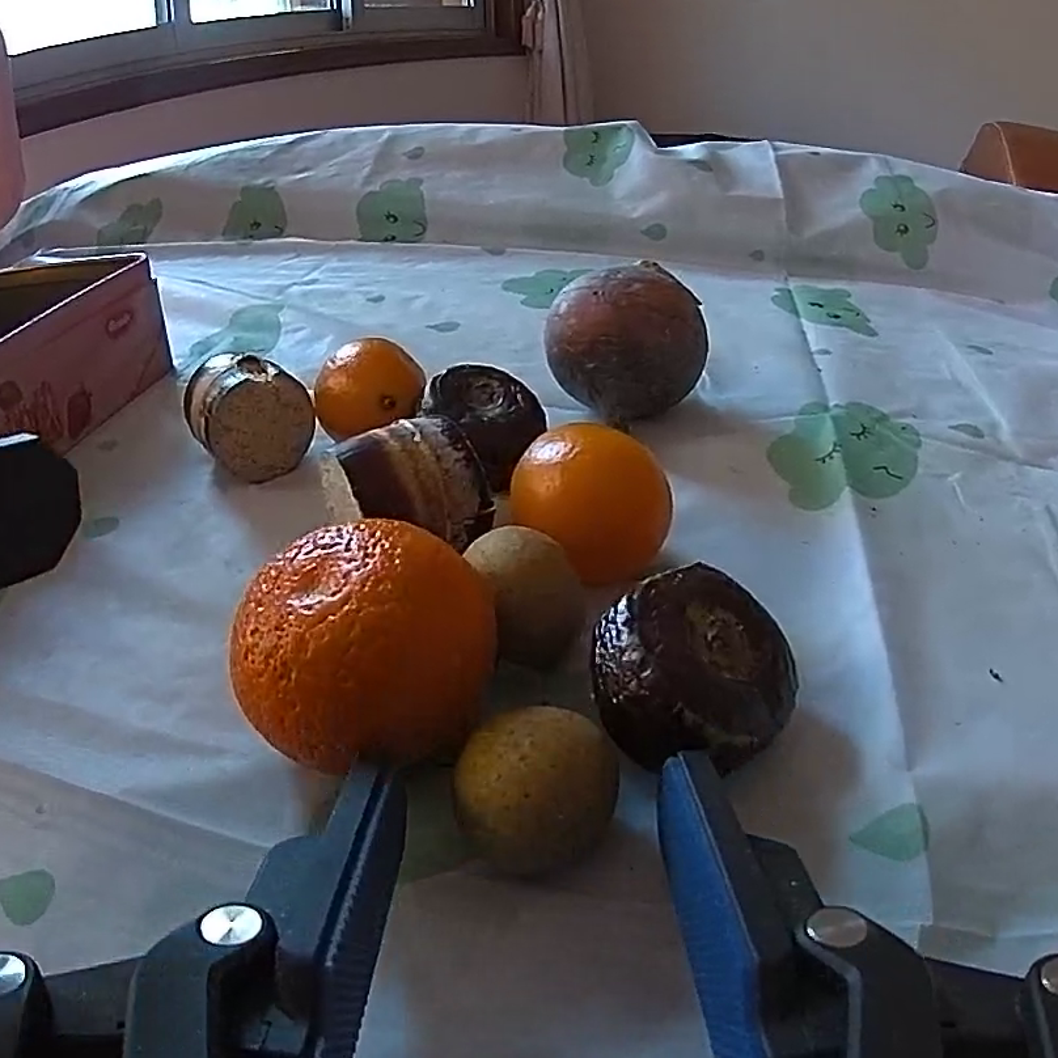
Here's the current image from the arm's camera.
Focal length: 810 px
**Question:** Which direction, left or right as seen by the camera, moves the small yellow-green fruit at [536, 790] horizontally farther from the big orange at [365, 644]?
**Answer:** Right

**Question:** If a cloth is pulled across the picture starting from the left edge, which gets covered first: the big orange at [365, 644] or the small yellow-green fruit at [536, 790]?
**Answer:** The big orange

